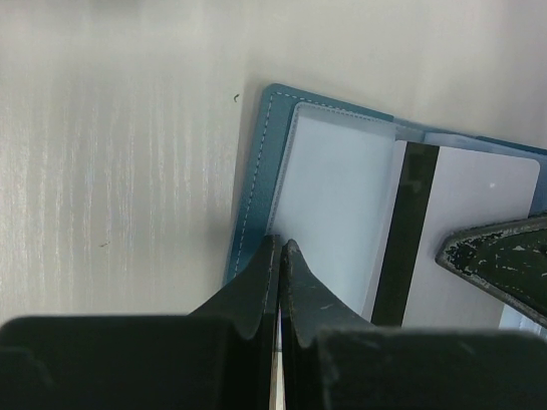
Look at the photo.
how far away is point (205, 217) from the camera in this shot
Report lengths in cm.
=> 14.5
how far away is point (454, 253) from the camera in this shot
Report lengths in cm.
=> 14.9
how far away is point (147, 157) from the camera in this shot
Report lengths in cm.
=> 13.5
how far away is point (505, 131) from the camera in this shot
Report lengths in cm.
=> 18.5
how far away is point (381, 112) from the camera in this shot
Report lengths in cm.
=> 15.8
how far away is point (384, 5) from the camera in this shot
Report lengths in cm.
=> 15.4
Estimate the camera's range to point (178, 360). Report lengths in cm.
=> 3.2
